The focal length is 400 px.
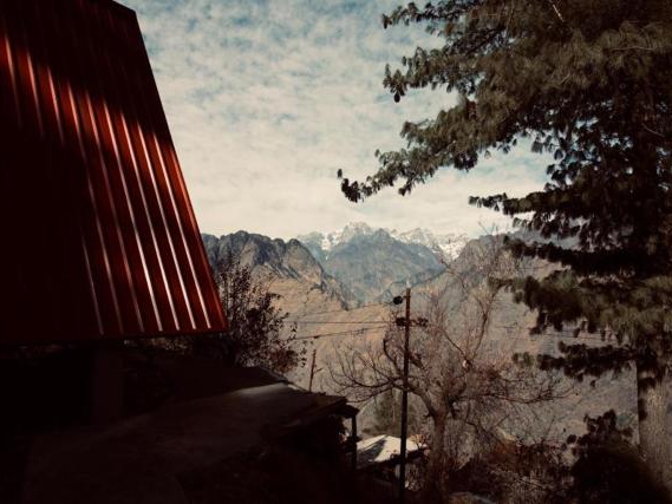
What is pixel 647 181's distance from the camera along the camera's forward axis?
793 centimetres

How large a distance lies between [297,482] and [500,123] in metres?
6.88

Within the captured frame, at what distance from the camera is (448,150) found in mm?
8176

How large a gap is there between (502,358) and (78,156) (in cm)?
1995

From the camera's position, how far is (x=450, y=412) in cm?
1965

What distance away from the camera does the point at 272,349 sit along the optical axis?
19.0 meters

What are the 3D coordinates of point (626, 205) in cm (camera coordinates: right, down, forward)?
(589, -93, 814)

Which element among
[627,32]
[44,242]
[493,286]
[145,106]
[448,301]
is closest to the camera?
[44,242]

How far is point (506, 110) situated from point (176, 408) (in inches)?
312

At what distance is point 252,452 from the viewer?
5798 mm

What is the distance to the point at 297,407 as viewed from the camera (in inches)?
308

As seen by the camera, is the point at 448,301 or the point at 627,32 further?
the point at 448,301

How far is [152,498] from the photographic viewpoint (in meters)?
4.23

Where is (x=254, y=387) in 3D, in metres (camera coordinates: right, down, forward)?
(-1.93, 3.23, 9.52)

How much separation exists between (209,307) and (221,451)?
2.02m

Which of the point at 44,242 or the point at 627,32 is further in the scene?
the point at 627,32

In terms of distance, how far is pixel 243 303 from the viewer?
1763cm

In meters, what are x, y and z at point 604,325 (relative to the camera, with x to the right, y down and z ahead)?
(4.69, 1.28, 7.03)

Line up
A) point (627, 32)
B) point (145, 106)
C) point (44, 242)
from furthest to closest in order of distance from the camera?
1. point (145, 106)
2. point (627, 32)
3. point (44, 242)

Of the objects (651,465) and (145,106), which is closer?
(145,106)

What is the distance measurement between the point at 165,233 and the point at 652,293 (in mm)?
8379

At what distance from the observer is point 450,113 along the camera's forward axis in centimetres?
773

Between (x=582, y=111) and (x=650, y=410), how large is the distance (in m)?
6.56
